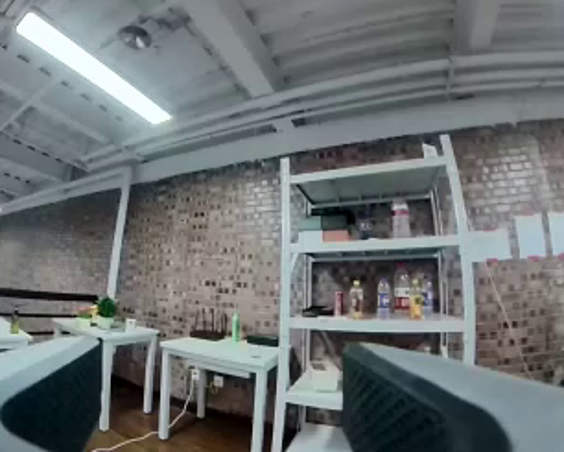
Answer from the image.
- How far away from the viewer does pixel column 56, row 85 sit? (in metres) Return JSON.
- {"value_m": 1.90}
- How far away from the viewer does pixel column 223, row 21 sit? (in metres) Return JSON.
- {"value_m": 1.35}
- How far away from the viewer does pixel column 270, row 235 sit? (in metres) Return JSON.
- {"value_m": 2.37}
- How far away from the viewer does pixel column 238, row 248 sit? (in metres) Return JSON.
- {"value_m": 2.44}
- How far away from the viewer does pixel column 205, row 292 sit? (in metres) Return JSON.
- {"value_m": 2.44}
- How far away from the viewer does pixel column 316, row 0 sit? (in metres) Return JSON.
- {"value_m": 1.57}
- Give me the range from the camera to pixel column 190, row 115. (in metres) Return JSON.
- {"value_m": 2.62}
